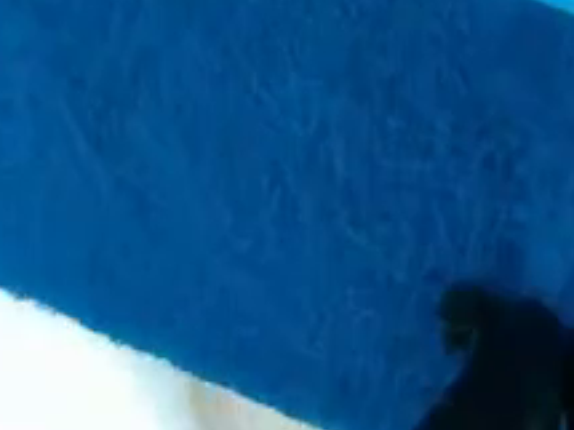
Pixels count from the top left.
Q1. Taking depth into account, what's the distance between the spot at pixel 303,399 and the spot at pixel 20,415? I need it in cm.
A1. ~6.6 cm.

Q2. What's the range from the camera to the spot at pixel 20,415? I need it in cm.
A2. ~15.6 cm.

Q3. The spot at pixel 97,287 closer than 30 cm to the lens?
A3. Yes.

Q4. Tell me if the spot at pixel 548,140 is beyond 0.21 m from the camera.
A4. No.

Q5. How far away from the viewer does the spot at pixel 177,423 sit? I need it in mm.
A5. ~139 mm.

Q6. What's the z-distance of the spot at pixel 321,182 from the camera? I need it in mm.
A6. ~101 mm.

